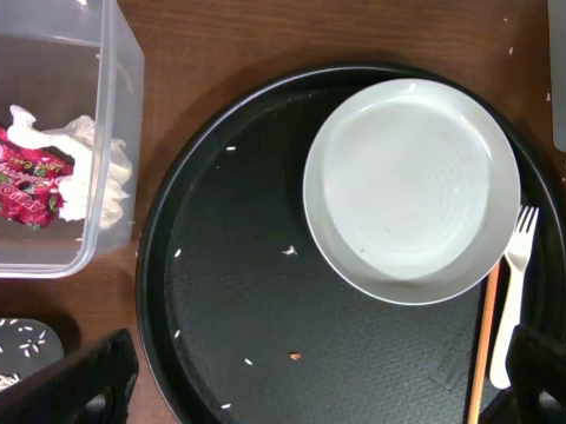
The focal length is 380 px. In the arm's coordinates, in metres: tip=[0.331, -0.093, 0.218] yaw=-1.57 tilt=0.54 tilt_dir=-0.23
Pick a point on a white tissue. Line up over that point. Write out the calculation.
White tissue: pixel (71, 139)
Spot straight below the gripper: (286, 271)
Gap right in the image ≈ -0.157 m
Gap up in the image ≈ 0.097 m
Image right, in the arm's axes = (cos(yaw), sin(yaw)) = (cos(-1.57), sin(-1.57)) = (0.001, -1.000)
Image up, in the arm's axes = (-sin(yaw), cos(yaw)) = (1.000, 0.001)
Move = gap right × image right + gap up × image up = -0.157 × (0.001, -1.000) + 0.097 × (1.000, 0.001) = (0.097, 0.157) m
Goal = tip + move = (0.331, -0.093) + (0.097, 0.157) = (0.428, 0.064) m
Distance to move = √(0.097² + 0.157²) = 0.185 m
Already lined up (within 0.02 m)? 0.185 ≥ 0.02, so no
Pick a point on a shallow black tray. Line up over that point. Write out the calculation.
Shallow black tray: pixel (257, 304)
Spot straight below the gripper: (286, 271)
Gap right in the image ≈ -0.024 m
Gap up in the image ≈ -0.027 m
Image right, in the arm's axes = (cos(yaw), sin(yaw)) = (cos(-1.57), sin(-1.57)) = (0.001, -1.000)
Image up, in the arm's axes = (-sin(yaw), cos(yaw)) = (1.000, 0.001)
Move = gap right × image right + gap up × image up = -0.024 × (0.001, -1.000) + (-0.027) × (1.000, 0.001) = (-0.027, 0.024) m
Goal = tip + move = (0.331, -0.093) + (-0.027, 0.024) = (0.304, -0.069) m
Distance to move = √((-0.027)² + 0.024²) = 0.036 m
Already lined up (within 0.02 m)? 0.036 ≥ 0.02, so no
